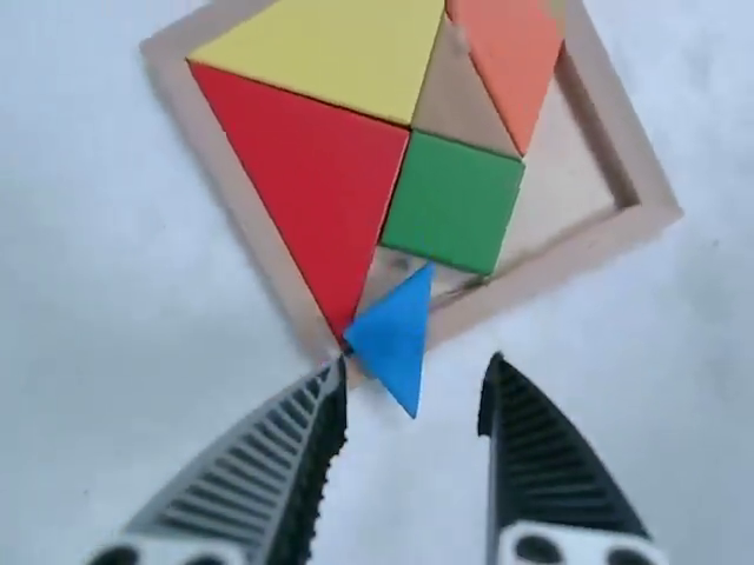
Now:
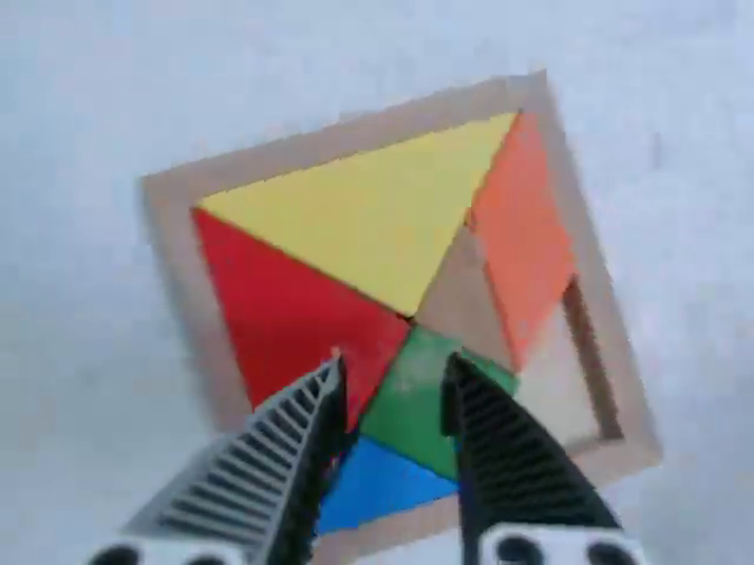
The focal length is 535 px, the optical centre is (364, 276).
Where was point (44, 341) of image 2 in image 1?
[99, 218]
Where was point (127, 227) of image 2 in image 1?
[141, 100]
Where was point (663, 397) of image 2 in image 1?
[676, 155]
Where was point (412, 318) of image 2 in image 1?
[410, 125]
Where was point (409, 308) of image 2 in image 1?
[405, 117]
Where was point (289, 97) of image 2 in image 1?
out of view
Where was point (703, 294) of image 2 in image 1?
[701, 42]
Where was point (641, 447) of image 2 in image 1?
[659, 208]
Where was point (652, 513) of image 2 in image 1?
[683, 272]
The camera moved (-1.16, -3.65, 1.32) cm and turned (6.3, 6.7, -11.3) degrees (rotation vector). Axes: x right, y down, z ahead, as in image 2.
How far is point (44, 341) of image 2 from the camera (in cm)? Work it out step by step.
Same point in image 1: (99, 218)
Lens distortion: small
Corrected for the turn = (99, 218) rotated by (-6.3, -6.7, 11.3) degrees = (32, 215)
Shift in y = 215 - 341 = -126 px
Pixels from centre = 215 - 276 = -61 px
Depth = (focal length · move down - pixels from centre · move ahead) / shift = (535 · (-3.65) - (-61) · 1.32) / (-126) = (-1952.75 - (-80.52)) / (-126) = -1872.23 / (-126) = 14.9 cm
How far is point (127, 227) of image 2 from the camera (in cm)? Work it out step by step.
Same point in image 1: (141, 100)
Lens distortion: small
Corrected for the turn = (141, 100) rotated by (-6.3, -6.7, 11.3) degrees = (108, 109)
Shift in y = 109 - 227 = -118 px
Pixels from centre = 109 - 276 = -167 px
Depth = (focal length · move down - pixels from centre · move ahead) / shift = (535 · (-3.65) - (-167) · 1.32) / (-118) = (-1952.75 - (-220.44)) / (-118) = -1732.31 / (-118) = 14.7 cm
